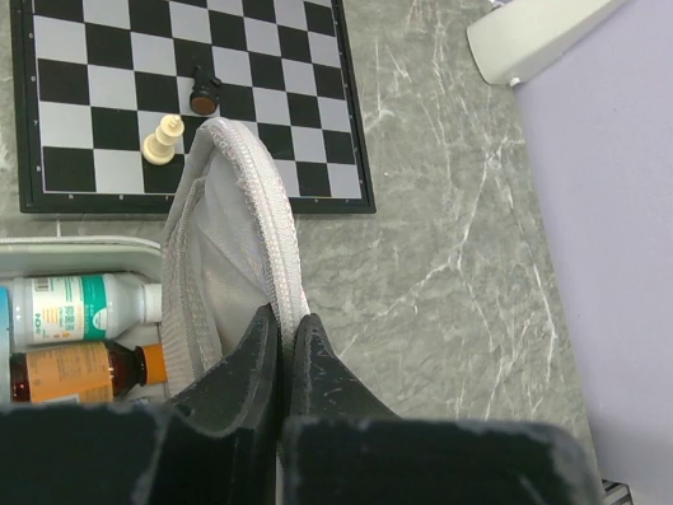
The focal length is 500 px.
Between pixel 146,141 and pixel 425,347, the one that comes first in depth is pixel 146,141.
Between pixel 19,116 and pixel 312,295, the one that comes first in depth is pixel 19,116.
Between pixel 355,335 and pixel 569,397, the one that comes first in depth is pixel 355,335.
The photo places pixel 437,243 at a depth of 58 cm.
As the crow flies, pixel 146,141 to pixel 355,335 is 26 cm.
